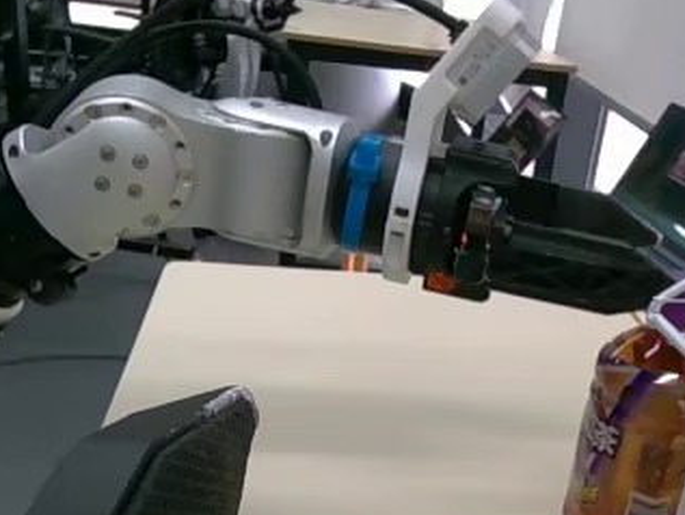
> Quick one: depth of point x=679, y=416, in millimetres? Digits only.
361
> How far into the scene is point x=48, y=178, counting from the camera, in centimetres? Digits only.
35.1
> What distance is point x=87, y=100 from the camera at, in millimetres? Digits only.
353
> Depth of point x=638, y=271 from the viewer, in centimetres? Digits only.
34.7
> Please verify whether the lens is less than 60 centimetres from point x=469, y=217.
yep
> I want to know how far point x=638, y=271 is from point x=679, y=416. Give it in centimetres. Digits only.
7.2
